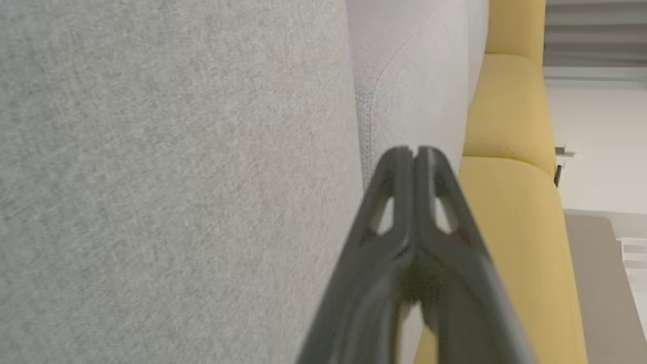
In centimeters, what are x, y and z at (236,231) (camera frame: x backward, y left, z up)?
(-23.7, 3.5, -2.0)

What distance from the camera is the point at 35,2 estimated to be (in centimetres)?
14.0

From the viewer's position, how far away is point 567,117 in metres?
2.679

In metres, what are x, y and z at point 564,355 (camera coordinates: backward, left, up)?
(-1.005, -0.458, -0.333)

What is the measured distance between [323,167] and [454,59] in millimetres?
879

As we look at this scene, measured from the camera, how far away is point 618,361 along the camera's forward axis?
132.2 centimetres

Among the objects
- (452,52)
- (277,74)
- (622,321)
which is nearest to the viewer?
(277,74)

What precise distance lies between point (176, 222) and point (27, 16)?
3.34 inches

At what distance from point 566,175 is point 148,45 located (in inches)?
88.32

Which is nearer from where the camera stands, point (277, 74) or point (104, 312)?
point (104, 312)

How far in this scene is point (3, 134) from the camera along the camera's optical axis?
0.137m

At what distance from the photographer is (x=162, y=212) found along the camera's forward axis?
0.191 m

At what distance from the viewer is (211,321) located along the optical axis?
225 millimetres

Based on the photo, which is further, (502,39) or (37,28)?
(502,39)

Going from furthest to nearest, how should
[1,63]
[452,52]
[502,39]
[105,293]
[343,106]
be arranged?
[502,39] > [452,52] > [343,106] > [105,293] > [1,63]

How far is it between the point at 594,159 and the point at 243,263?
233.6cm

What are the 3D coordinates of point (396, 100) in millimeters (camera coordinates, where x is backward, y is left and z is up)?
(-681, -93, 105)

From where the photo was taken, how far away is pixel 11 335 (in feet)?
0.478

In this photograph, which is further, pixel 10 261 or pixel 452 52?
pixel 452 52

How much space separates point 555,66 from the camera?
345.7cm

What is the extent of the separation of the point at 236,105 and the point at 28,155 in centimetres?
9.7

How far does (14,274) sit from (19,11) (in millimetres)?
64

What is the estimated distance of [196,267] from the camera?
21.2 cm
